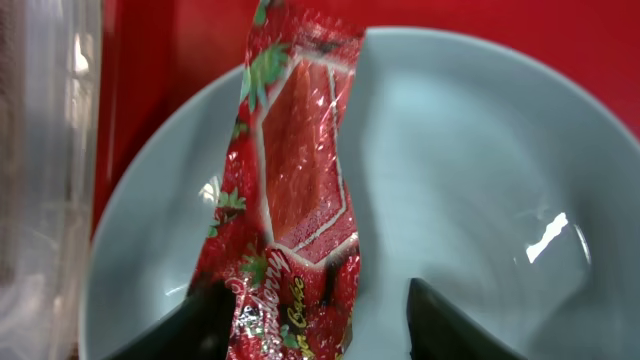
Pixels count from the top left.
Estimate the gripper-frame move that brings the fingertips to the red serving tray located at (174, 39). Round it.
Left by 5 cm, up by 7 cm, forward by 5 cm.

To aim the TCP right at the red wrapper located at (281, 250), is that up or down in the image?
Up.

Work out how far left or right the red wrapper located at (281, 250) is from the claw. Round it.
Left by 1 cm.

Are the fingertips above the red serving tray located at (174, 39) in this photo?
No.

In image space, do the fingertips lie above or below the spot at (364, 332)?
Above.

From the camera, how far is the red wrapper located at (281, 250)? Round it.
Approx. 9 cm.

